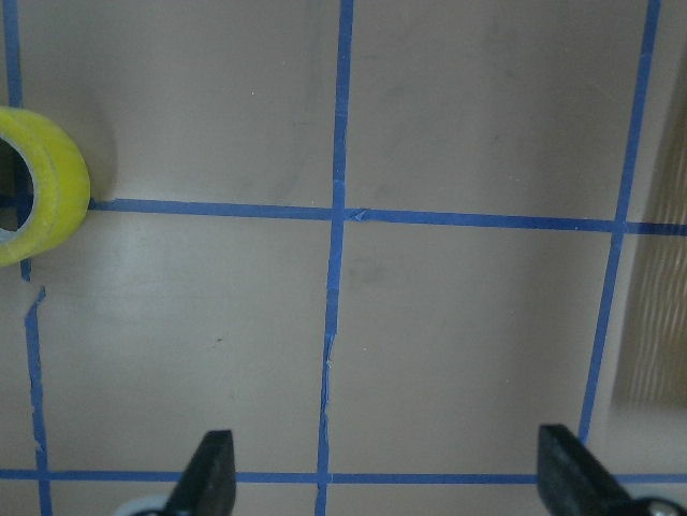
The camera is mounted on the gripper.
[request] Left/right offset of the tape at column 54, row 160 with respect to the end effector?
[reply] 8.5 inches left.
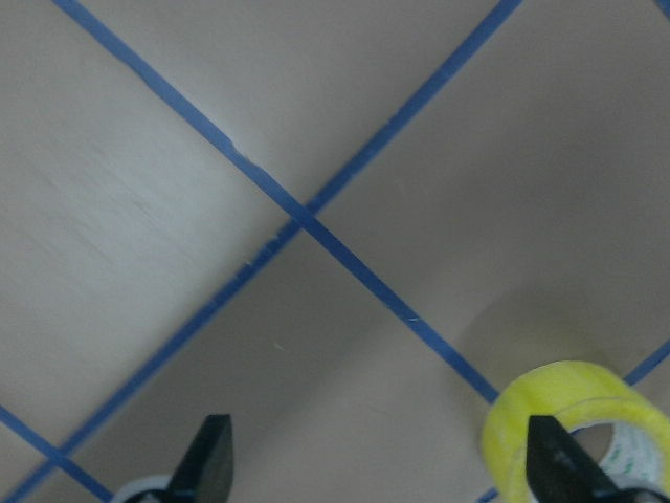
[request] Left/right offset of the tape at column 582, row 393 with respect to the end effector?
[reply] 5.3 inches right.
